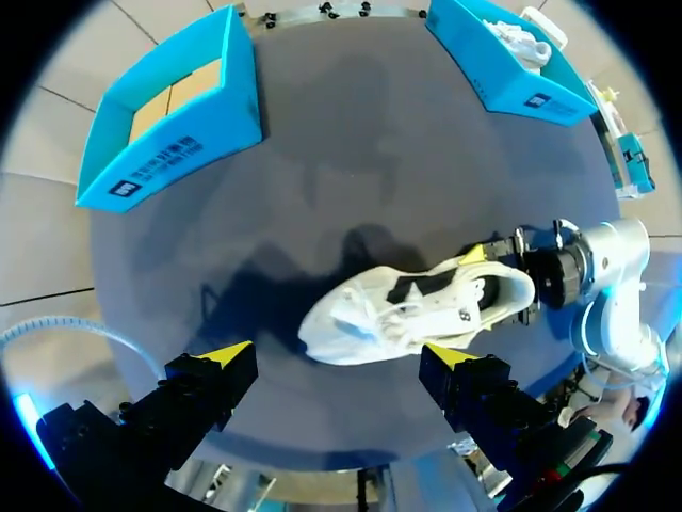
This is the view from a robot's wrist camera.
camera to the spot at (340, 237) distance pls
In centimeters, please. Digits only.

30

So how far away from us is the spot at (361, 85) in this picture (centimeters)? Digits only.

29

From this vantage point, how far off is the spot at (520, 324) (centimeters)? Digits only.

30

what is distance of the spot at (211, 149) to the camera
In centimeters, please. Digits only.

27

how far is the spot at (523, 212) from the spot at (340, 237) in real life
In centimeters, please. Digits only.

33

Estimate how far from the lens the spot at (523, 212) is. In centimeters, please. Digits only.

29

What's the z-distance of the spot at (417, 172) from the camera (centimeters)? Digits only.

30

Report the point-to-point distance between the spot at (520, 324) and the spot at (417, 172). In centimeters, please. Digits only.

33

